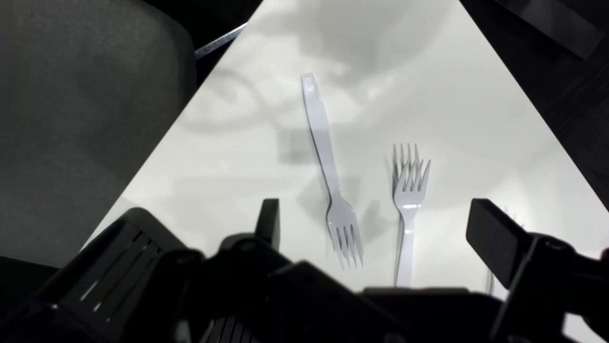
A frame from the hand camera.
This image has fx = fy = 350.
**Does the gap between the lens and the spot at pixel [116, 270] exceed 13 centimetres? (yes/no)**
yes

**Estimate the distance from the camera to the spot at pixel [374, 186].**
~28.7 centimetres

**What's the depth to the spot at pixel [149, 171]?**
~28.4 centimetres

**State how much farther from the camera the spot at pixel [134, 149] is than the spot at pixel [521, 274].**
~47.2 centimetres

**What depth would a depth sensor at the camera report for the spot at pixel [571, 235]?**
~29.8 centimetres

**what depth is the spot at pixel [368, 249] at**
~31.2 centimetres

**The spot at pixel [368, 249] from the spot at pixel [571, 235], distance?**
~17.2 centimetres

